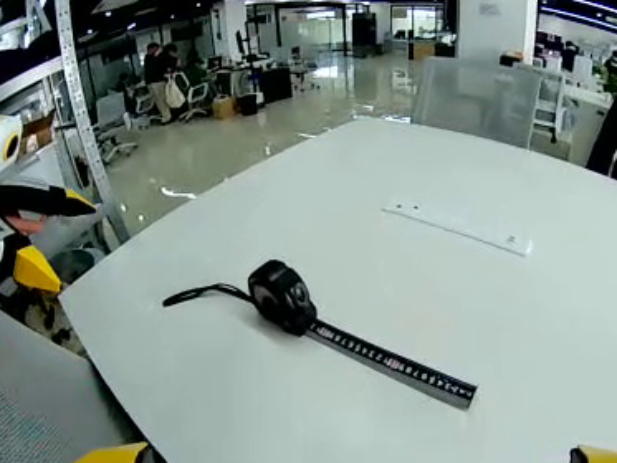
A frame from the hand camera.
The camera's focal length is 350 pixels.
How far into the scene is the spot at (243, 377), counting from the camera? Round it.
Answer:
0.4 m
I need the actual distance from the spot at (290, 71) to the spot at (121, 47), not the on-screen one. Round it.
Answer:
3.2 m
How much distance separates the camera from the spot at (121, 47)? Round it.
Answer:
5.0 m
Length of the straight line joining the spot at (243, 377) and the spot at (373, 90)? Round it.
Answer:
5.2 m
How far away from the viewer does the spot at (290, 71) sit? Round it.
Answer:
5.1 m
What's the range from the camera to the spot at (189, 429)? Round it.
Answer:
0.3 m
